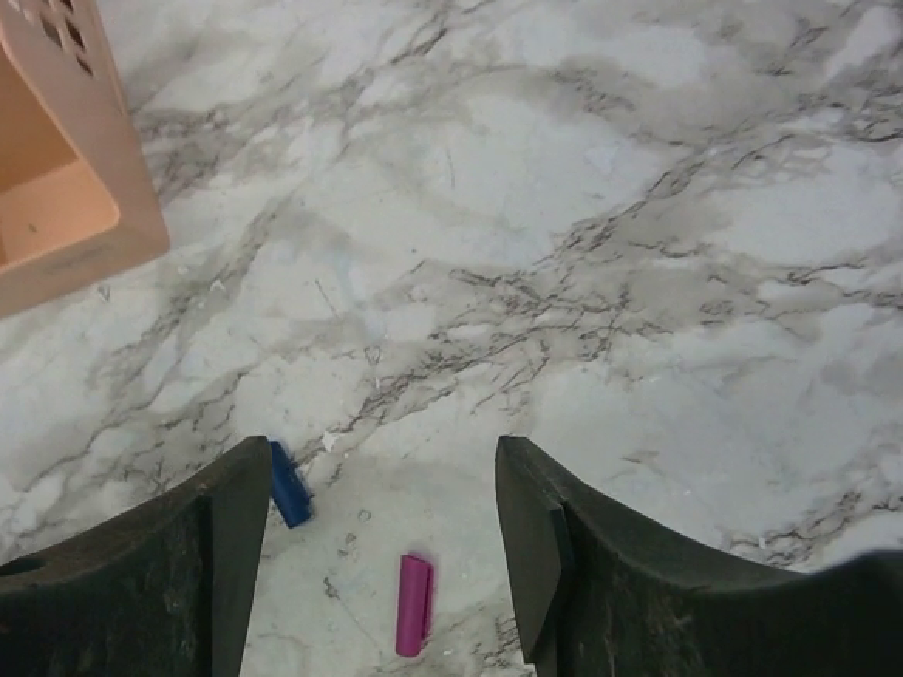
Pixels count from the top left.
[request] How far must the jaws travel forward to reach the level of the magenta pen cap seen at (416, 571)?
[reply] 2 cm
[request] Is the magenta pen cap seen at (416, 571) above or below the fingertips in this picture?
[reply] below
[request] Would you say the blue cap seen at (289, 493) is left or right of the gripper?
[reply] left
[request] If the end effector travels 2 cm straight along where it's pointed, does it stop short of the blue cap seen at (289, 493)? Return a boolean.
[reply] true
